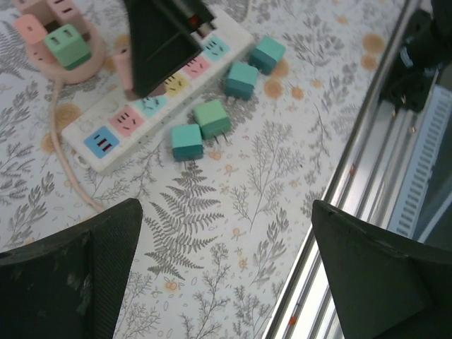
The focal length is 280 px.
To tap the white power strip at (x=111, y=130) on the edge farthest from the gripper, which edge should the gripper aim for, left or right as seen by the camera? left
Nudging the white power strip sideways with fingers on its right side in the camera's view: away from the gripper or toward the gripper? away from the gripper
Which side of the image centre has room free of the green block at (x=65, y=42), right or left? right
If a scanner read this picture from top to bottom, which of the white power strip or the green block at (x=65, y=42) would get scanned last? the white power strip
